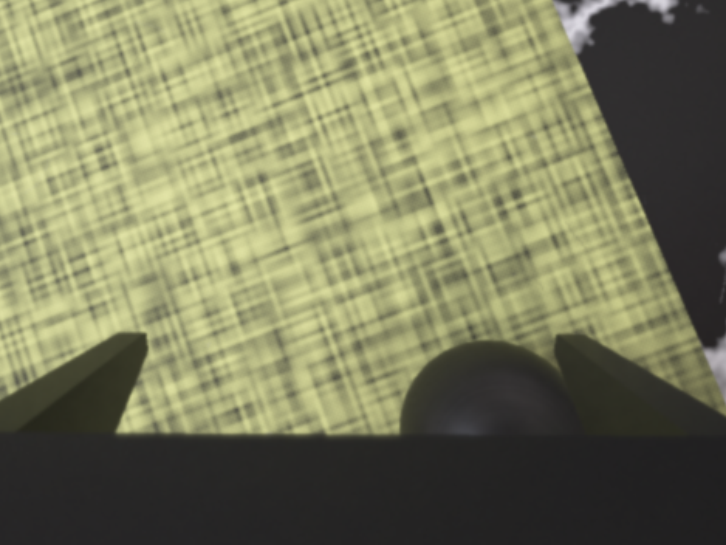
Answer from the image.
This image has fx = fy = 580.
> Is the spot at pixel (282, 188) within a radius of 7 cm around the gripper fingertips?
nope
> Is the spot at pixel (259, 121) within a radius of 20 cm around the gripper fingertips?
yep
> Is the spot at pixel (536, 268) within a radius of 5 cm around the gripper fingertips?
nope
